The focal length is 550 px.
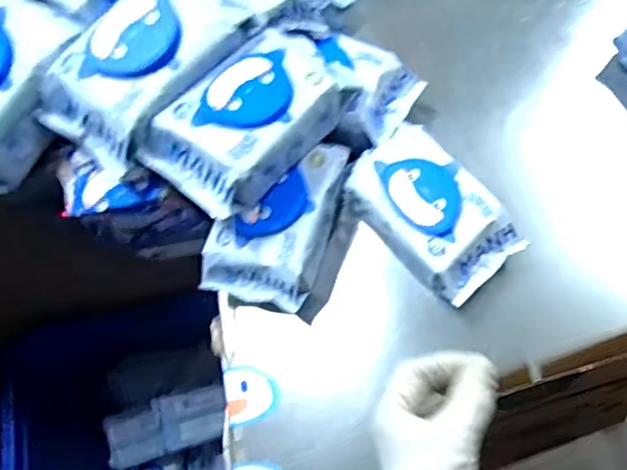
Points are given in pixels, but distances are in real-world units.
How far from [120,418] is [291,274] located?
785mm

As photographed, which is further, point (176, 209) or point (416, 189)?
point (176, 209)

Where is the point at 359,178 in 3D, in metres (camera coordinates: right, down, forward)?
(0.056, -0.059, 0.611)

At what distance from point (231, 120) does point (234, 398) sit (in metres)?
0.294

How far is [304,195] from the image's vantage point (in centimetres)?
61.2

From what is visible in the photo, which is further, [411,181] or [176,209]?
[176,209]

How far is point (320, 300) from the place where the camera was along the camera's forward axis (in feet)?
2.076

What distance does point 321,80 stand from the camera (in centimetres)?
58.6

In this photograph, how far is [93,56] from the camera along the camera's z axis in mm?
582

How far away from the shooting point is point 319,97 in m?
0.579

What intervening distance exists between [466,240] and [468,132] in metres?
0.189

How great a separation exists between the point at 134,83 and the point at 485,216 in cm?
36.3

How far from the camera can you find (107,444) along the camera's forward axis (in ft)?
3.947

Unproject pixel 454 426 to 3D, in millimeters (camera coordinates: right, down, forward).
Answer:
(95, 128, 341)

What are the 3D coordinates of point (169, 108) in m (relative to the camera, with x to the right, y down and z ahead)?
(-0.129, -0.118, 0.582)

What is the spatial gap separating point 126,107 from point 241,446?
0.357m

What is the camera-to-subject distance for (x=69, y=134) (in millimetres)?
608

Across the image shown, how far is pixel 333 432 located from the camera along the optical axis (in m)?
0.593

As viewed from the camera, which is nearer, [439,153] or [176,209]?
[439,153]

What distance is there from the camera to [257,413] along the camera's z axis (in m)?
0.609

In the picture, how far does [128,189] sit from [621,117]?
0.571 m
